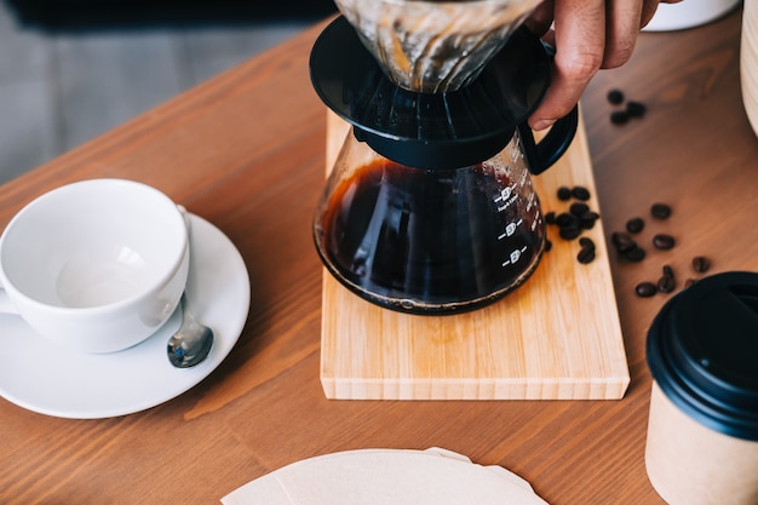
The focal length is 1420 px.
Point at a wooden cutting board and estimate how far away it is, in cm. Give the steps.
Location: (488, 338)
Edge pixels: (321, 360), (614, 299)
Span in pixels = √((614 − 321)² + (360 − 299)²) = 299 px
Actual span ≈ 16.3 cm
Distance from the camera = focal length × actual span / span in pixels = 1420 × 16.3 / 299 = 77.4 cm
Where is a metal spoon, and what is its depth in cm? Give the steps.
Location: (189, 332)
Edge pixels: (182, 206), (189, 366)
Span in pixels = √((189 − 182)² + (366 − 206)²) = 160 px
Actual span ≈ 8.6 cm
Distance from the camera = focal length × actual span / span in pixels = 1420 × 8.6 / 160 = 76.3 cm
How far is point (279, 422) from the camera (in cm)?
76.0
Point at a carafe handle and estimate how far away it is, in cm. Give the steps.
Location: (549, 142)
Edge pixels: (528, 160), (578, 115)
Span in pixels = √((578 − 528)² + (160 − 115)²) = 67 px
Actual span ≈ 3.7 cm
Distance from the camera = focal length × actual span / span in pixels = 1420 × 3.7 / 67 = 78.4 cm
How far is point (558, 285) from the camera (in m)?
0.802
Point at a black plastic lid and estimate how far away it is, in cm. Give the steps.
Location: (429, 114)
Edge pixels: (317, 92), (533, 109)
Span in pixels = √((533 − 317)² + (109 − 92)²) = 217 px
Actual span ≈ 10.8 cm
Distance from the camera = focal length × actual span / span in pixels = 1420 × 10.8 / 217 = 70.7 cm
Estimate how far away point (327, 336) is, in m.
0.779
